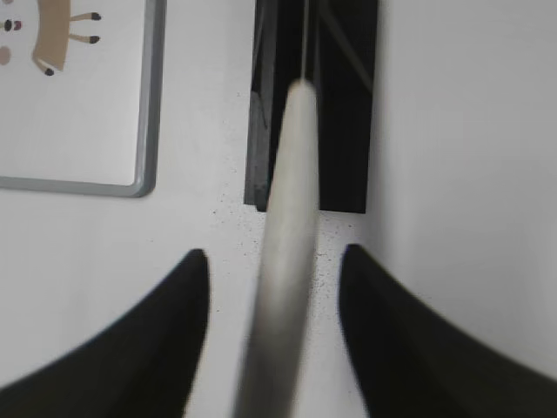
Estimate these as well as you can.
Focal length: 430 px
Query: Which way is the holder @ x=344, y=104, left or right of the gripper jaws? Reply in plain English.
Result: Aligning the TCP with the holder @ x=344, y=104 requires a shift to the right.
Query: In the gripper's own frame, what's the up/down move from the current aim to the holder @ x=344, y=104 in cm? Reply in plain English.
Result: The up/down move of the end effector in its own frame that lines it up with the holder @ x=344, y=104 is 1.3 centimetres up.
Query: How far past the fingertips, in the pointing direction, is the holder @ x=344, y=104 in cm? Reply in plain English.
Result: The gripper's remaining advance to be level with the holder @ x=344, y=104 is 16.4 centimetres.
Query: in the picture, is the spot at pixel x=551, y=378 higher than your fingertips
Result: No.
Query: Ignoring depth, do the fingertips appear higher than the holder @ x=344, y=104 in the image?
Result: No.
